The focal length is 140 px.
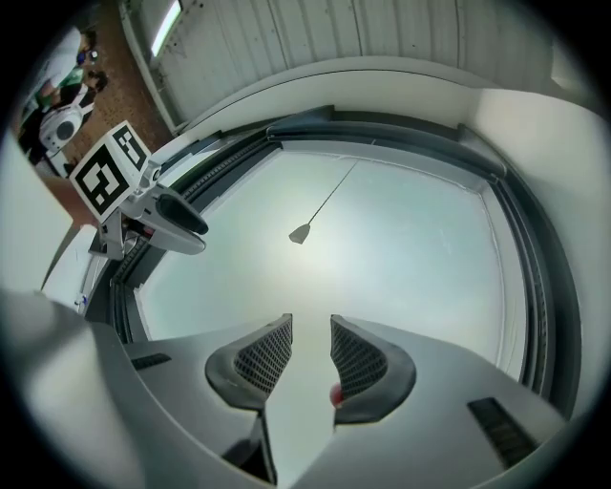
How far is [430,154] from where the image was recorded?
0.891 ft

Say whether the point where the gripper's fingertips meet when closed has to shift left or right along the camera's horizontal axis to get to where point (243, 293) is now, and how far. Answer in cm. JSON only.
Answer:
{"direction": "left", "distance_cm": 10.0}

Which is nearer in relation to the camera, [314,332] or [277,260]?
[314,332]

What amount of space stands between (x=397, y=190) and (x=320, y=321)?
1.124ft

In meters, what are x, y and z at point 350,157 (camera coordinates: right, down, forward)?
(0.147, -0.304, 0.442)

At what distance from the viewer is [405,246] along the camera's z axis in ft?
0.741

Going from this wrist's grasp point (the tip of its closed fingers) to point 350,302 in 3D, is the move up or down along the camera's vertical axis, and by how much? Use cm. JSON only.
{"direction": "down", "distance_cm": 2.7}

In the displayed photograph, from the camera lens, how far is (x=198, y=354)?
151 millimetres

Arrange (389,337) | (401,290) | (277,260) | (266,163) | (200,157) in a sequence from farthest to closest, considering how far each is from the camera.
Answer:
1. (200,157)
2. (266,163)
3. (277,260)
4. (401,290)
5. (389,337)

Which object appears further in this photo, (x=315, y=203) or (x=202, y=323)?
(x=315, y=203)

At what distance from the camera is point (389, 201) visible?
0.296m

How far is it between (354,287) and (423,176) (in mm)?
404

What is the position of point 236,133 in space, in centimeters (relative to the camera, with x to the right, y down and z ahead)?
(-85.6, -133.7, 136.2)

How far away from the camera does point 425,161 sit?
1.038 ft

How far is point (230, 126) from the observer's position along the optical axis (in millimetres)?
1409

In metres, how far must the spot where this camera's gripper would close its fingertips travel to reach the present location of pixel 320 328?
0.095

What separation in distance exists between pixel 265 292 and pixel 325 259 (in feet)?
0.362

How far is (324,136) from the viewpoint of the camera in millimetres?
395

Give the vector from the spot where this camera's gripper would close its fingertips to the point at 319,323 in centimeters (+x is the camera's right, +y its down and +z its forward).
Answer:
(2.2, 5.3, 7.5)

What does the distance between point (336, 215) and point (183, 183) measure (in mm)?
463

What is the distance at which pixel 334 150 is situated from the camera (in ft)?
1.481

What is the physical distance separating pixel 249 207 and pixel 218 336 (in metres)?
0.299

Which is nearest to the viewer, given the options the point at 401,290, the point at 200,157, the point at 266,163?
the point at 401,290

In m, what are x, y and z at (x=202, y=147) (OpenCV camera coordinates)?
(-1.359, -1.263, 1.407)

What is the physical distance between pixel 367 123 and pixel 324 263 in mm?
442

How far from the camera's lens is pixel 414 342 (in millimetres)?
138
